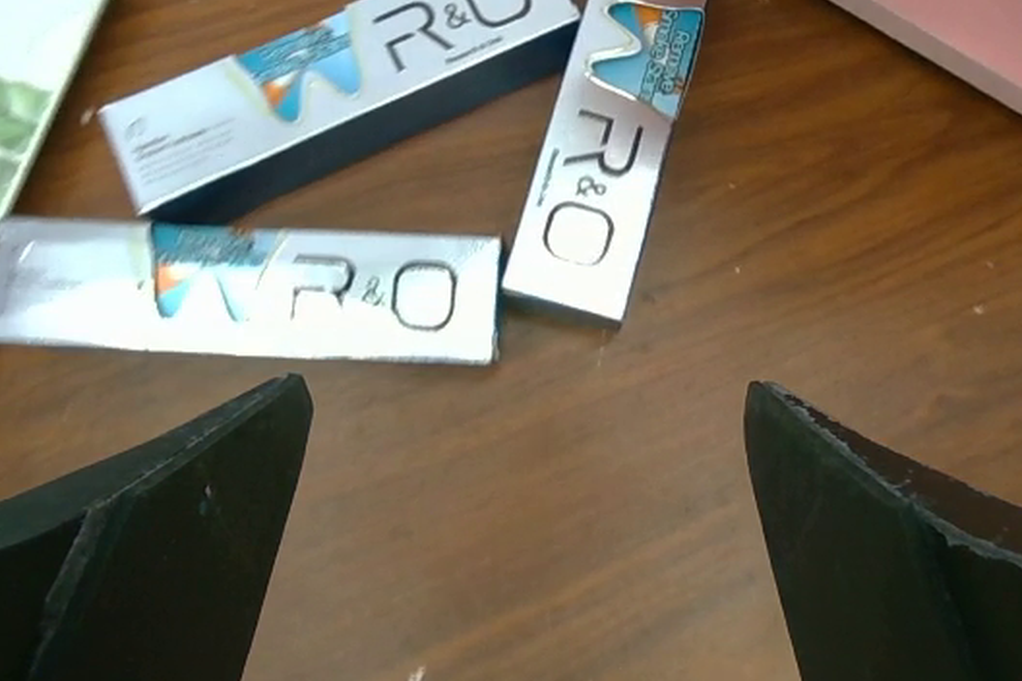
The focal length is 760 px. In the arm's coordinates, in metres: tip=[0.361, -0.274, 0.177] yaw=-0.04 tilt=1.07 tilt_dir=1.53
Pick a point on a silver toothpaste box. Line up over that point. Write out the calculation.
Silver toothpaste box: pixel (577, 248)
Going straight down, the gripper lands at: (538, 423)
Gap right in the image ≈ 0.016 m
Gap up in the image ≈ 0.063 m
Image right, in the arm's axes = (cos(yaw), sin(yaw)) = (cos(-0.04), sin(-0.04)) = (0.999, -0.040)
Image up, in the arm's axes = (-sin(yaw), cos(yaw)) = (0.040, 0.999)
Move = gap right × image right + gap up × image up = 0.016 × (0.999, -0.040) + 0.063 × (0.040, 0.999) = (0.019, 0.062) m
New position = tip + move = (0.361, -0.274) + (0.019, 0.062) = (0.380, -0.212) m
Distance to move = √(0.019² + 0.062²) = 0.065 m
Already lined up (within 0.02 m)? 0.065 ≥ 0.02, so no
